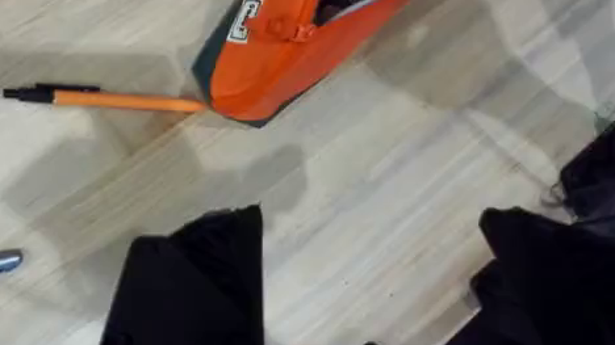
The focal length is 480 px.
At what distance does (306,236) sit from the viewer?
1.462 feet

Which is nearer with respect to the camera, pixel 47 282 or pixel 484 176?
pixel 47 282

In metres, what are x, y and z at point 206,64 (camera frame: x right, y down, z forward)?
(-0.082, -0.088, 0.387)

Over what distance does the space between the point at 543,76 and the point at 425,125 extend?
0.550 ft

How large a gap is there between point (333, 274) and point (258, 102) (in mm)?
197

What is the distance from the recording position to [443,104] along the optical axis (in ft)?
1.645

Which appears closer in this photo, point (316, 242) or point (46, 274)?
point (46, 274)

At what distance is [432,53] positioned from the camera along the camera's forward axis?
0.489m

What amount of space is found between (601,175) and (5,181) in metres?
0.614

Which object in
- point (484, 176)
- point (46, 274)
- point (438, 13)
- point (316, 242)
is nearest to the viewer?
point (46, 274)

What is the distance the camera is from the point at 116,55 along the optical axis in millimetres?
357

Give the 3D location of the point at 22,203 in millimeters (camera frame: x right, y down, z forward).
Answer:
(-210, 23, 337)

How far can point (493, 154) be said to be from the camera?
538mm

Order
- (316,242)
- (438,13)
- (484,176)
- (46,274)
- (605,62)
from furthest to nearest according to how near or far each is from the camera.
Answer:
1. (605,62)
2. (484,176)
3. (438,13)
4. (316,242)
5. (46,274)

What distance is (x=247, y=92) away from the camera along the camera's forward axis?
1.134 feet

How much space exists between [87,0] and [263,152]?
18.2 centimetres

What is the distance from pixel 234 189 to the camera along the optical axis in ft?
1.345

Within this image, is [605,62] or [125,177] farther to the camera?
[605,62]

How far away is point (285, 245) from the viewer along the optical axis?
17.19 inches

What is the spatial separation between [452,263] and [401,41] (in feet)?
0.784

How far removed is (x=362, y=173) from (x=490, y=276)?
0.652ft

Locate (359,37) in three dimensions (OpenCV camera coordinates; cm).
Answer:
(3.8, -10.1, 36.6)

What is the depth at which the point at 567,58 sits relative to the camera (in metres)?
0.573
